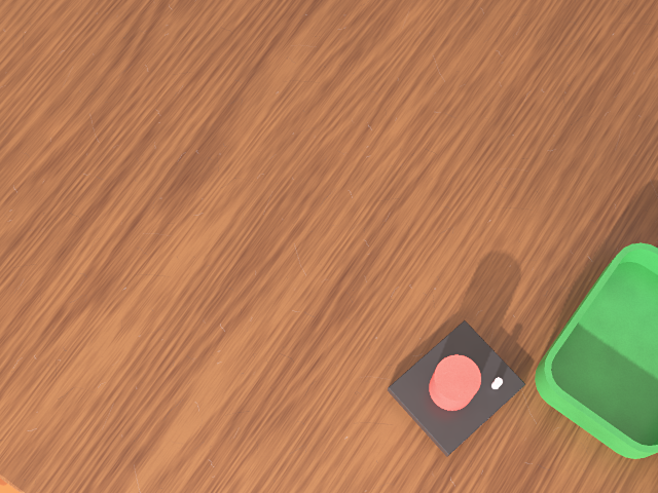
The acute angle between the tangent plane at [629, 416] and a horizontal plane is 0°.
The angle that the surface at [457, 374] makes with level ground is 0°.
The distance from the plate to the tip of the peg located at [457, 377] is 3 cm.
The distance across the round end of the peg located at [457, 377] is 3 cm.
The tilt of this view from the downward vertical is 20°.
